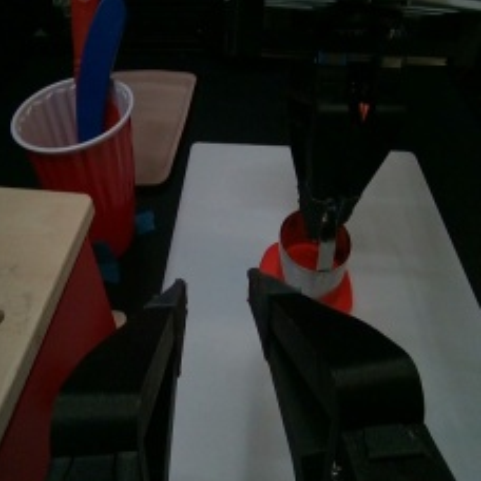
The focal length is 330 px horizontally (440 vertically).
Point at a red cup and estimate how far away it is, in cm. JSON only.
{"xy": [102, 167], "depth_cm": 25.8}
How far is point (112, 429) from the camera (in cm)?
6.9
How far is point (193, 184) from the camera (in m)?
0.37
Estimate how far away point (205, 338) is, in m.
0.26
